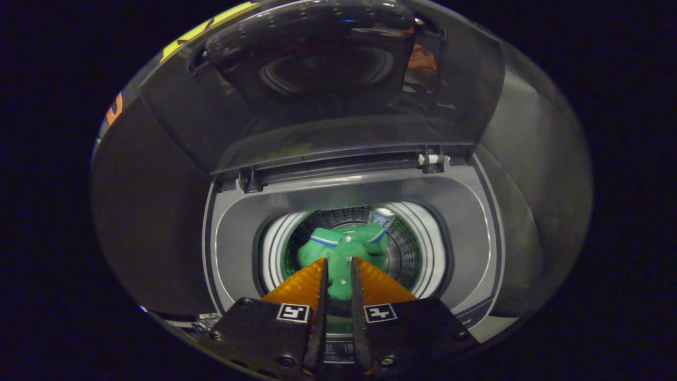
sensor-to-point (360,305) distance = 70 mm.
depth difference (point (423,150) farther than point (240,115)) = 61 mm.
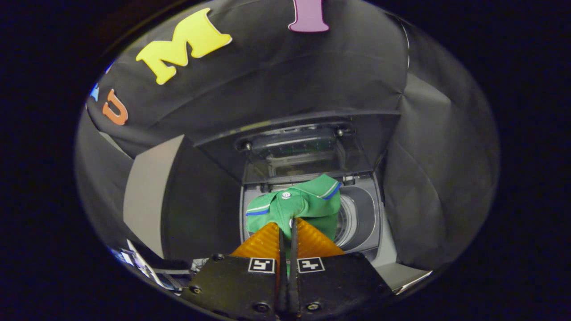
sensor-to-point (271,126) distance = 200 mm.
